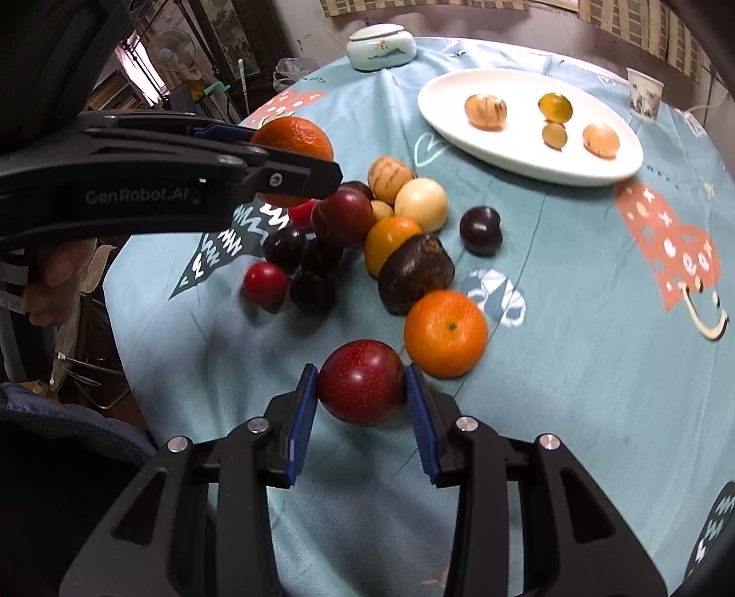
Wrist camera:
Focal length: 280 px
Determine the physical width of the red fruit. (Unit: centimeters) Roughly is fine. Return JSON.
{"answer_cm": 4}
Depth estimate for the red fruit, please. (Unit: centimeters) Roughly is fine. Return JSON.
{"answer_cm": 10}
